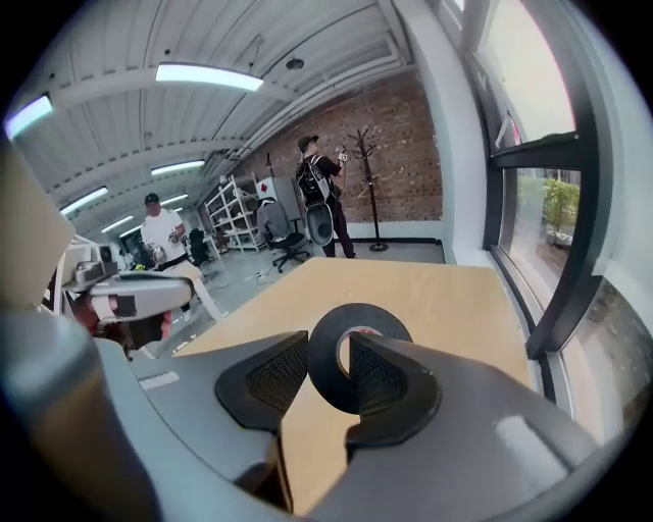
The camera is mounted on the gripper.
Prompt: Is the wooden table at (448, 296) out past 0.2m from the camera? Return a boolean.
Response: True

Prompt: Let me know whether the surface at (238, 241) is farther from the camera than 7m. Return a boolean.
Response: False

Prompt: How far back from the lens is the surface at (241, 201)?
Response: 3.51m, roughly.

Prompt: So how far is the surface at (305, 117) from the wooden table at (448, 296)?
Response: They're about 3.36m apart.

